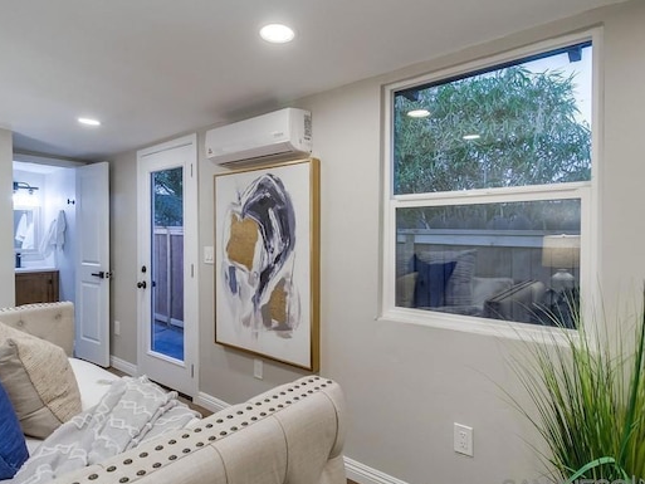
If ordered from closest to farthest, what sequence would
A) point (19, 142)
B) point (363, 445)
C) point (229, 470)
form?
1. point (229, 470)
2. point (363, 445)
3. point (19, 142)

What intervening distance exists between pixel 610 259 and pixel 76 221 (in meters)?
4.52

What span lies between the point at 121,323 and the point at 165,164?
1694 millimetres

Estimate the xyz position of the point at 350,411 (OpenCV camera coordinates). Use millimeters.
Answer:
(145, 935, 2261)

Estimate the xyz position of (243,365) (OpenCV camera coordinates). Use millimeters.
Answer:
(-561, 860, 2806)

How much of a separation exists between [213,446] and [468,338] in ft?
4.50

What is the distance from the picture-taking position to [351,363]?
2249 millimetres

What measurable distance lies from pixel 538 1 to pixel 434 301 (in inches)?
51.4

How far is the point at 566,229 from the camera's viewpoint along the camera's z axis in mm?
1720

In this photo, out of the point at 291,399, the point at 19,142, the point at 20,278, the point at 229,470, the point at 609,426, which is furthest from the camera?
the point at 20,278

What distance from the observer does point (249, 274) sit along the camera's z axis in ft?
8.69

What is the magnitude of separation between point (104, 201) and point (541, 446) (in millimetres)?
3897

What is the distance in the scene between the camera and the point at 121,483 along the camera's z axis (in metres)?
0.68

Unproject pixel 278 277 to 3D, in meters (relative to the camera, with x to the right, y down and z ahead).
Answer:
(-0.28, 0.22, 2.49)

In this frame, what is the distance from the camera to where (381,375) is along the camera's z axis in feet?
7.01

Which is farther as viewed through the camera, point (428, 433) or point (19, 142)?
point (19, 142)

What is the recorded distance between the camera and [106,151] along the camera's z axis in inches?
150

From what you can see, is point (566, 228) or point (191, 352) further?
point (191, 352)

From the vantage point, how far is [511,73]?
6.11 feet

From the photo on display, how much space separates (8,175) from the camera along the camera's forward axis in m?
2.92

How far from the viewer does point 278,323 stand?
98.1 inches

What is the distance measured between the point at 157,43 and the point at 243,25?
16.3 inches

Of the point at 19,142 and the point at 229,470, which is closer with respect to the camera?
the point at 229,470
